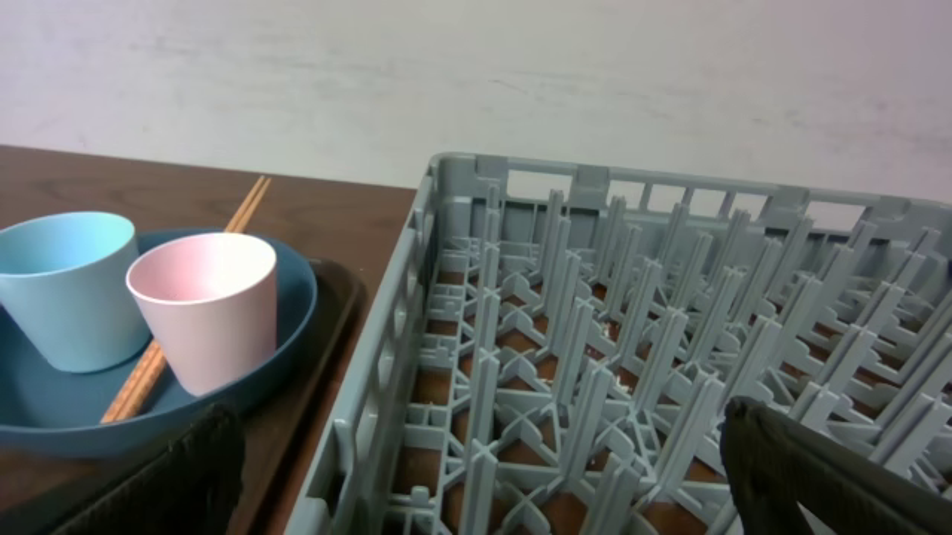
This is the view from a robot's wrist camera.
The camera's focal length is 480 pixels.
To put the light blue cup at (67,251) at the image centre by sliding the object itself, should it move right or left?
right
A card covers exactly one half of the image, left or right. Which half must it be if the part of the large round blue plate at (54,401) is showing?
right
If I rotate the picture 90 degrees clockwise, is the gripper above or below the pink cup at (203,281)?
below
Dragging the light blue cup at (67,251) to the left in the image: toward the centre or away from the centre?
away from the centre
